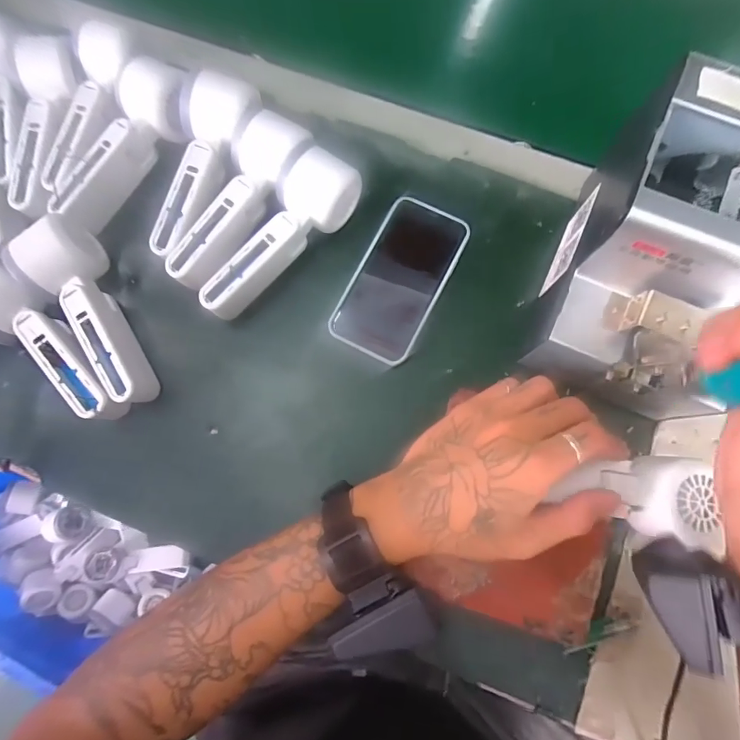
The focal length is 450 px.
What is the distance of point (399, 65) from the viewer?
1.229m

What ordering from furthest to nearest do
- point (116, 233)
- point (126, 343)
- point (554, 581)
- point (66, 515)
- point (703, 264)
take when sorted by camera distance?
point (66, 515) → point (116, 233) → point (126, 343) → point (554, 581) → point (703, 264)

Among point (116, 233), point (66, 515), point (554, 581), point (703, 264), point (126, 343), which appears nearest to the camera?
point (703, 264)

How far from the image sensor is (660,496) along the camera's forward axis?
291 millimetres

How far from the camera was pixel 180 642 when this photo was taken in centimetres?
26.8

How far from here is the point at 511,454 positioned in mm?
260

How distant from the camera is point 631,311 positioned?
0.294 meters

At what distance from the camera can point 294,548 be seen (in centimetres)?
28.5

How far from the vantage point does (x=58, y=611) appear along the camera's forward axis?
744mm

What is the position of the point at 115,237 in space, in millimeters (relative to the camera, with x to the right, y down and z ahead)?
(-225, -117, 393)

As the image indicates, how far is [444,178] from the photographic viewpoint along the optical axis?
1.319 ft

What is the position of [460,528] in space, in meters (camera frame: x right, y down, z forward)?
(0.055, 0.095, 0.267)

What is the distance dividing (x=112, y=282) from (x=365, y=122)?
10.74 inches

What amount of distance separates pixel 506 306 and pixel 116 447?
0.357 meters

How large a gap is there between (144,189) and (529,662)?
510 millimetres

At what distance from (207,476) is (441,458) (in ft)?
0.745

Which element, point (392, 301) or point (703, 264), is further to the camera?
point (392, 301)

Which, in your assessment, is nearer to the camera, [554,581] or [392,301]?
[554,581]

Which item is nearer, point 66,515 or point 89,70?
point 89,70

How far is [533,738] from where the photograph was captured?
17.20 inches

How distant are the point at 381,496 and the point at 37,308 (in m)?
0.308

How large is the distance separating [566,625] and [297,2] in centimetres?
145.5

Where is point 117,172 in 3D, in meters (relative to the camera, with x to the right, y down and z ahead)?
(-0.222, -0.174, 0.390)
